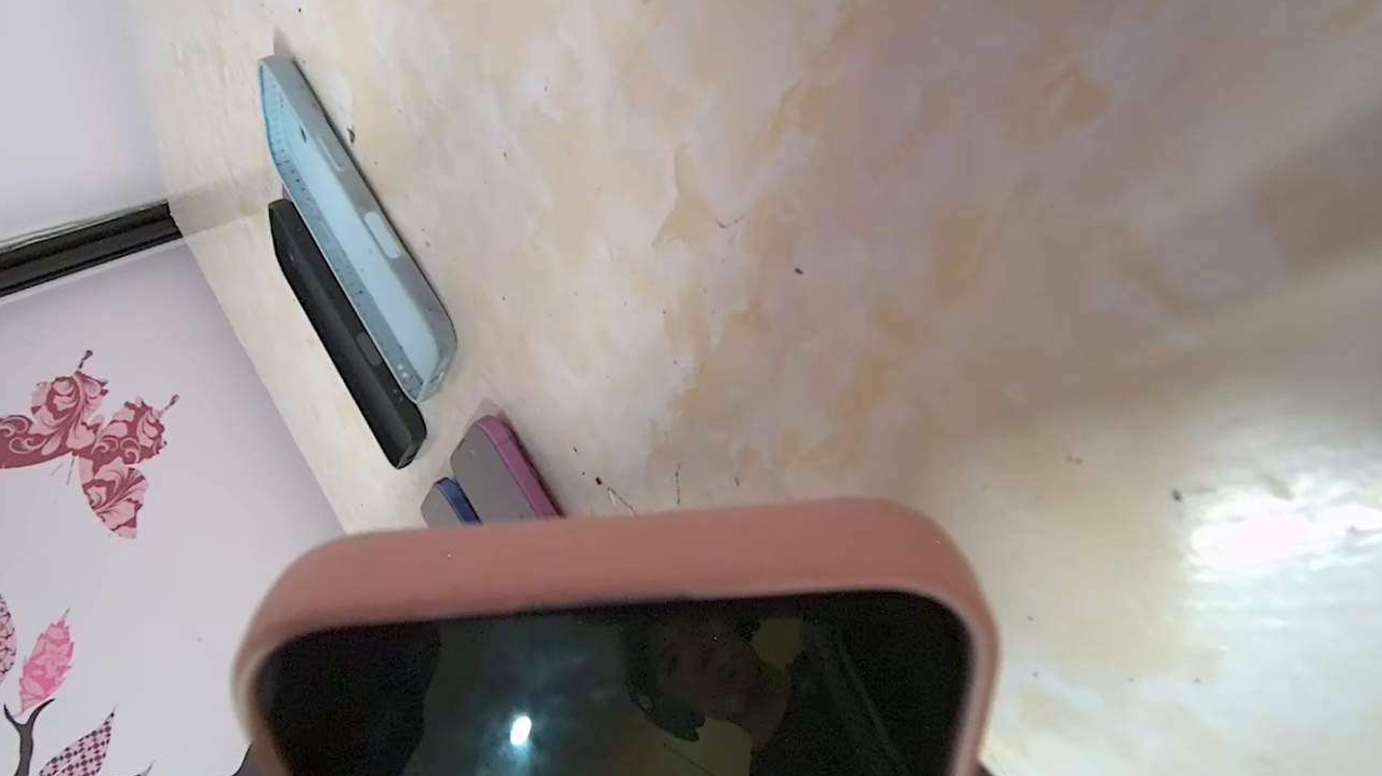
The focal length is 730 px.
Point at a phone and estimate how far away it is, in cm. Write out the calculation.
Position in the image: (394, 419)
Opposite edges: (272, 202), (414, 456)
Apparent size = sqrt((414 - 272)^2 + (456 - 202)^2) = 291 px
Physical size ≈ 15.1 cm
Depth = focal length * physical size / apparent size = 730 * 15.1 / 291 = 37.9 cm
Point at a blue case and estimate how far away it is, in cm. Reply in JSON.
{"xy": [386, 266], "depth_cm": 31.2}
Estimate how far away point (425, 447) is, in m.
0.407
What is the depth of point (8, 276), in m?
0.739
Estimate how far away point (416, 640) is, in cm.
6.6
